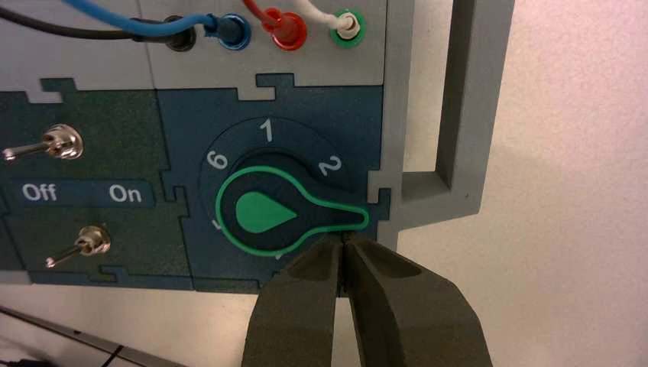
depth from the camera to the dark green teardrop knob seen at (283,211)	13.5 centimetres
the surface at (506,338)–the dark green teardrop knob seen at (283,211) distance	26.6 centimetres
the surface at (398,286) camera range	8.3 centimetres
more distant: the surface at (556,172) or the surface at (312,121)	The surface at (556,172)
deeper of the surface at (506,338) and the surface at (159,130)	The surface at (506,338)
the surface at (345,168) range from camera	14.8 centimetres
